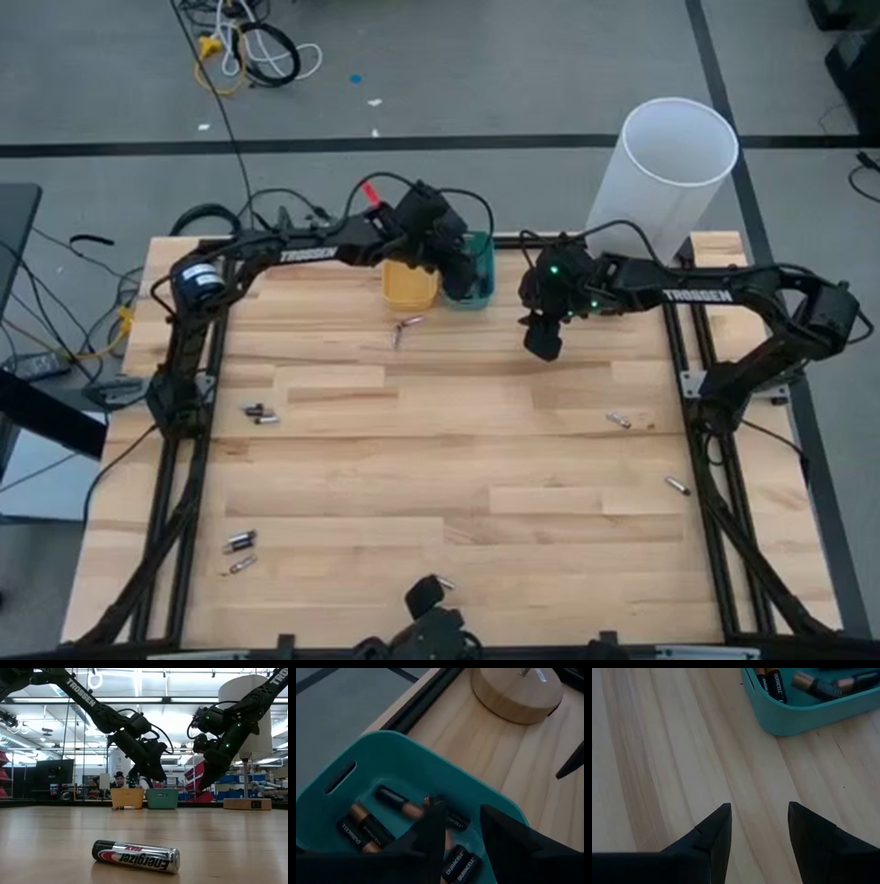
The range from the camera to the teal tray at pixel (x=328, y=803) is 146 mm.
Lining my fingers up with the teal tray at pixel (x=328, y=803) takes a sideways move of 97 mm left.
